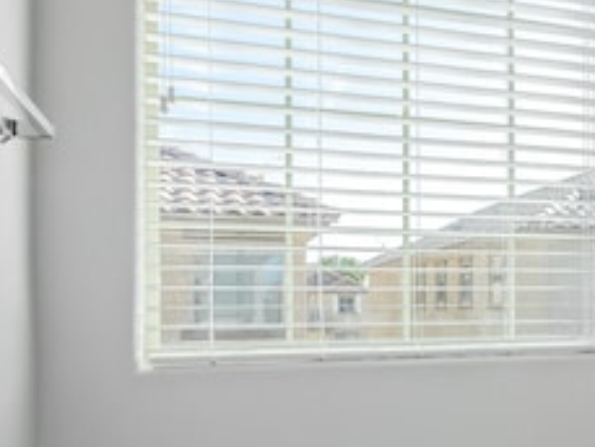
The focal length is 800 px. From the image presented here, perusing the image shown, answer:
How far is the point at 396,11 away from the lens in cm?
191

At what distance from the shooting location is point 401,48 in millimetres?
1900

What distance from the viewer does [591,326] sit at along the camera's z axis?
194 cm

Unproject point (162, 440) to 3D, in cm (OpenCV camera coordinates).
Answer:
(-26, 44, 172)

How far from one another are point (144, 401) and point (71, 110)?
59 cm

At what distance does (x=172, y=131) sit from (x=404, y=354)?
2.23 ft

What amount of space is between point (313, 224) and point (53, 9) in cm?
63

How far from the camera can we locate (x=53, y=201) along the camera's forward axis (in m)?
1.74

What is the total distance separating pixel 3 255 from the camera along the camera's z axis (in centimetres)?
151

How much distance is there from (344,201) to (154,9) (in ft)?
1.77

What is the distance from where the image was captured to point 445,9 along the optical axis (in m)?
1.92

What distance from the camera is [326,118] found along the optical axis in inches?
73.0

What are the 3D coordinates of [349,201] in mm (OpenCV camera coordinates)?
(125, -47, 1844)

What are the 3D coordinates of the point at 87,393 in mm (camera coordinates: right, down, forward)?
(-394, 342, 1711)

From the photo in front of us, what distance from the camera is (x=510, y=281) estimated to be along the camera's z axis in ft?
6.27

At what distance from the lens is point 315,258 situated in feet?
5.98

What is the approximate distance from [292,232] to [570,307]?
2.36ft
